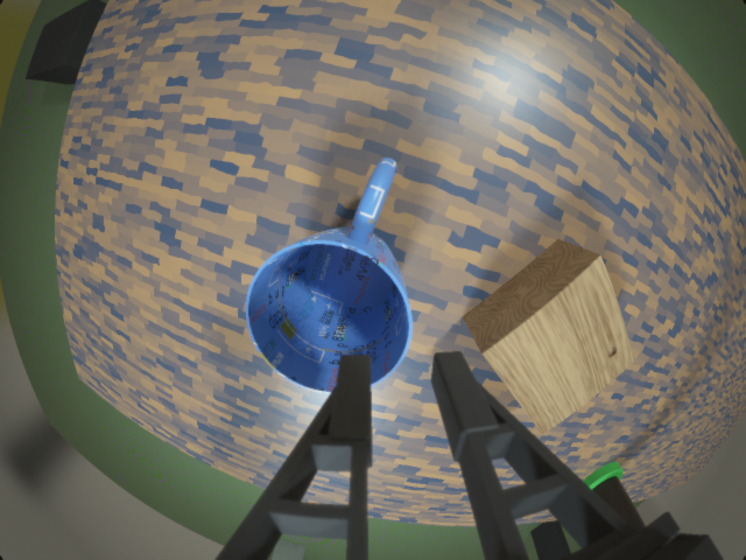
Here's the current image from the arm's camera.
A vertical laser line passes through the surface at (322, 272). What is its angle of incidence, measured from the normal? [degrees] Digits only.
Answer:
0
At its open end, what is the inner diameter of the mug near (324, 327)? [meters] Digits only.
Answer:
0.07
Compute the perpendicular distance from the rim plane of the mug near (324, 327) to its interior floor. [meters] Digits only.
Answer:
0.08
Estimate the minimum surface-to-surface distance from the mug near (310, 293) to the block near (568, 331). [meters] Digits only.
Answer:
0.05
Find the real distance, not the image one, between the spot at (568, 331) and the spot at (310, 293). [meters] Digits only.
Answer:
0.18
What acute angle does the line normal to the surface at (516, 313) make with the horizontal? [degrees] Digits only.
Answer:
0
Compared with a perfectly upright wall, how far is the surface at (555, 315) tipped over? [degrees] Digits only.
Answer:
90
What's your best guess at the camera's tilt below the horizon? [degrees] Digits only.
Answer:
72
